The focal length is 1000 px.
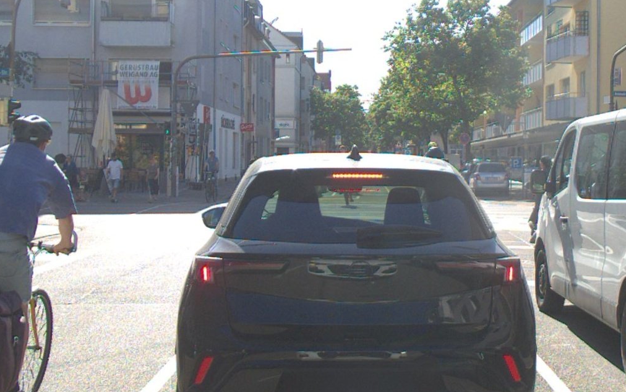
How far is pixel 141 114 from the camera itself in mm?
46992

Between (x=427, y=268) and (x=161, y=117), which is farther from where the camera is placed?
(x=161, y=117)

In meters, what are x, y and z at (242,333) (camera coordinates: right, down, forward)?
(-0.32, 0.60, 4.67)

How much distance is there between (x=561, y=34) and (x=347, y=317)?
51.9 meters

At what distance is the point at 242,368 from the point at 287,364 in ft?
0.69

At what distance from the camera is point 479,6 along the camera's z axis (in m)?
55.7

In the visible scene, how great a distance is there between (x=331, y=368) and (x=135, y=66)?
4167cm

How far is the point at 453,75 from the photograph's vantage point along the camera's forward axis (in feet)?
187

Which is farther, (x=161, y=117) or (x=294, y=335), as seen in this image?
(x=161, y=117)

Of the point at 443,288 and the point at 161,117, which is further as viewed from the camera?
the point at 161,117

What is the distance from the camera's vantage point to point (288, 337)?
182 inches

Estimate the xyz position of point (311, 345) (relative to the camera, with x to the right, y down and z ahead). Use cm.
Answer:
(0, 64, 454)

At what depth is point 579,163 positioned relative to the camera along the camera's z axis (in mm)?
8874

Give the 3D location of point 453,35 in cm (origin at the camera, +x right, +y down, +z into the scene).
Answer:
(809, -879, 5688)

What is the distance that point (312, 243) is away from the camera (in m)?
4.60

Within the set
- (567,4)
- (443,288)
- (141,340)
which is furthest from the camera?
(567,4)

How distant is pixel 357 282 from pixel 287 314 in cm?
34

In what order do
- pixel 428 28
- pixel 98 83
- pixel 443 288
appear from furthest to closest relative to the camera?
pixel 428 28 > pixel 98 83 > pixel 443 288

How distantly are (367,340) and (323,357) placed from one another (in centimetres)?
22

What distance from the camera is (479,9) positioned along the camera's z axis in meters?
56.3

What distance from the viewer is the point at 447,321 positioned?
15.0 feet

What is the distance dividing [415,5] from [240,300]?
2134 inches

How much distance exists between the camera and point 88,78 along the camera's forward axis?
47.5m
